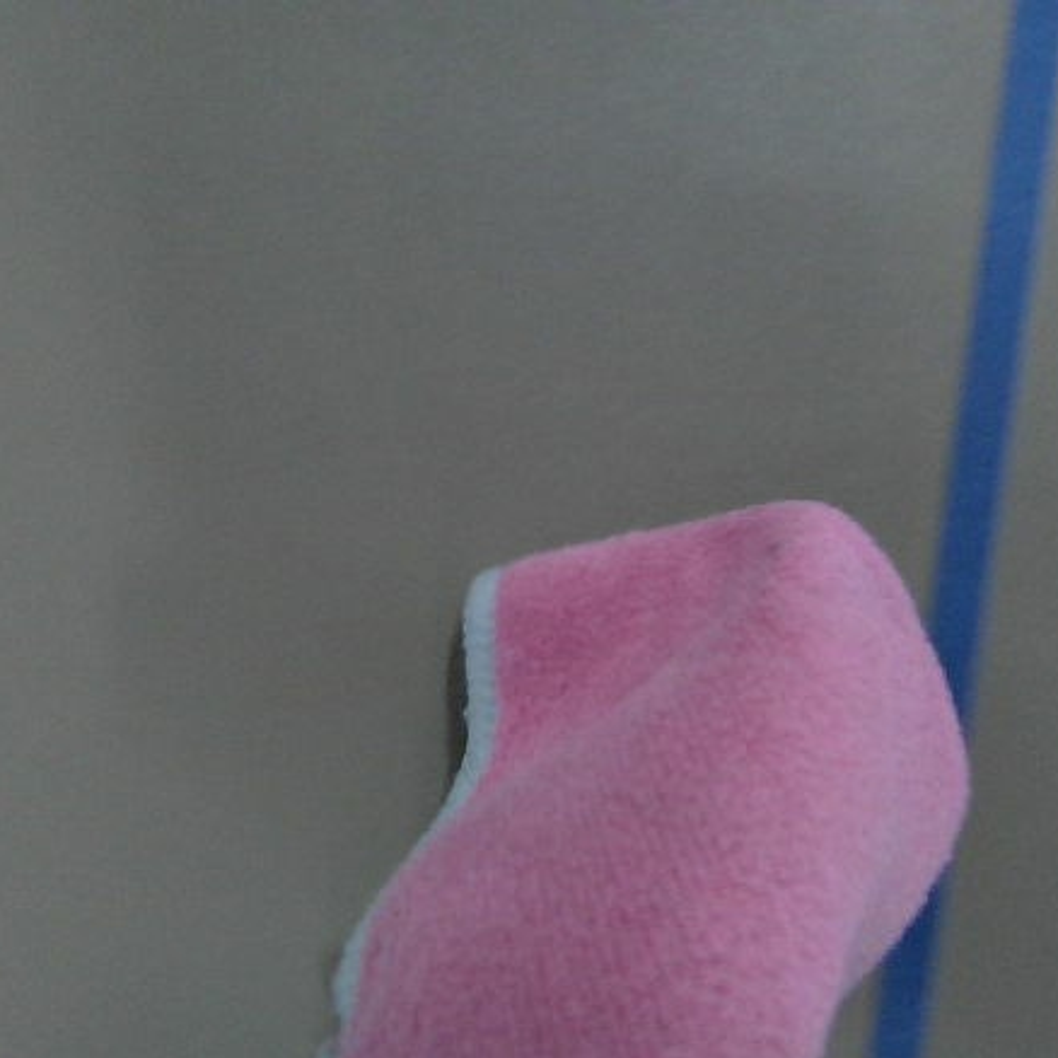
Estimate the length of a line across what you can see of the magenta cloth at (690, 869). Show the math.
Real size ≈ 6.9 cm
Opposite edges: (454, 787), (894, 940)
Size in pixels = √((894 − 454)² + (940 − 787)²) = 466 px
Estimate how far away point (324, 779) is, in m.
0.213
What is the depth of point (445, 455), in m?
0.207
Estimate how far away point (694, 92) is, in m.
0.201
